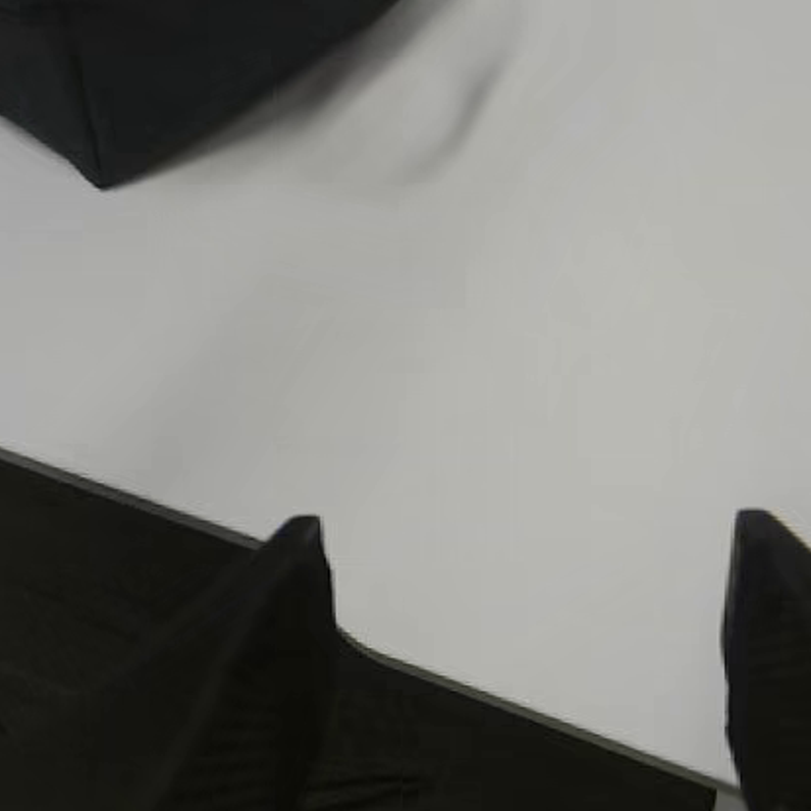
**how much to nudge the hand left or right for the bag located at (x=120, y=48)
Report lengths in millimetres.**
Approximately 171 mm left.

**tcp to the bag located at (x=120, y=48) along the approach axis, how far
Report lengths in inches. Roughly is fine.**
That'd be 14 in.

